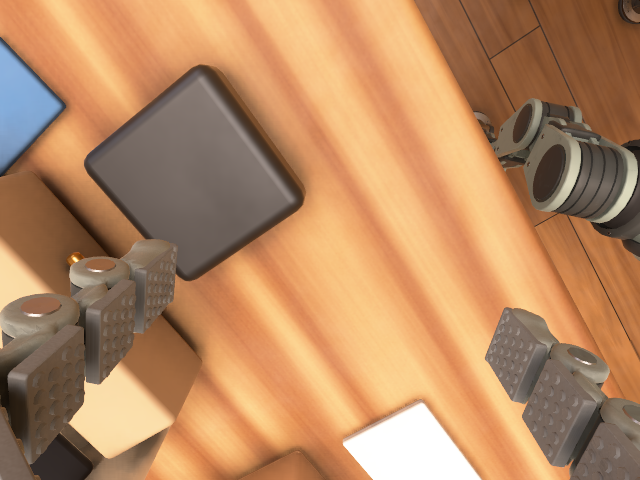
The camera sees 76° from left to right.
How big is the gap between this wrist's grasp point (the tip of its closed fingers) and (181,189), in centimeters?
10.6

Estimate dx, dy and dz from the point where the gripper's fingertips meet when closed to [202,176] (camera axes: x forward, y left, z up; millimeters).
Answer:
(55, 64, 54)

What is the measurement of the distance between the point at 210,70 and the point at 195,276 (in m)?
0.105

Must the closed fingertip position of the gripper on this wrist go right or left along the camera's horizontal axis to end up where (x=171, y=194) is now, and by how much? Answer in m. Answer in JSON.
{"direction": "left", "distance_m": 0.081}

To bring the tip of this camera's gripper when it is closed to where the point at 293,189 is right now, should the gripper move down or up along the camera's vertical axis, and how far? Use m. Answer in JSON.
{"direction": "up", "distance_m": 0.048}

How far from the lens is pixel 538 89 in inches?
39.27

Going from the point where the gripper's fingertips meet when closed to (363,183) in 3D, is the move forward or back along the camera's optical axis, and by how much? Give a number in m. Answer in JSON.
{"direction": "forward", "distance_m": 0.082}

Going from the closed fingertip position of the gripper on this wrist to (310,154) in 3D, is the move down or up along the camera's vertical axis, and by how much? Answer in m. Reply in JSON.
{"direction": "up", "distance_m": 0.069}

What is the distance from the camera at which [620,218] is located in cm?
48.6

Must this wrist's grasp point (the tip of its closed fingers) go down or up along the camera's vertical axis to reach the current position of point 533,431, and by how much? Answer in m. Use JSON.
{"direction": "down", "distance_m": 0.032}

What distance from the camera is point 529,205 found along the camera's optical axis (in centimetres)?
109.4

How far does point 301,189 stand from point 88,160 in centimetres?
10.6

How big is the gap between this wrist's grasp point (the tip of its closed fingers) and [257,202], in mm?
81

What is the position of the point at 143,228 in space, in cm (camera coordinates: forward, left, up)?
(21.3, 9.2, 0.6)

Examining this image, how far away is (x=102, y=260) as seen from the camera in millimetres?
118

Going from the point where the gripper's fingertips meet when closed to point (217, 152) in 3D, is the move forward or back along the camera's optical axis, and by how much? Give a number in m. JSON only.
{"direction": "forward", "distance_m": 0.051}

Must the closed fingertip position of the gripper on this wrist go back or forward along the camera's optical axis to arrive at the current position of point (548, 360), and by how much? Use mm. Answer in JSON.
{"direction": "back", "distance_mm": 31}

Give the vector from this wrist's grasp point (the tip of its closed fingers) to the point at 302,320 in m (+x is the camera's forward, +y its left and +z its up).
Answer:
(0.113, 0.017, -0.028)

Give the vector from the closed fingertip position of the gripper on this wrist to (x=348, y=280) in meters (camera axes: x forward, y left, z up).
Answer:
(0.102, -0.011, -0.002)

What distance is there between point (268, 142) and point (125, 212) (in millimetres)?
82
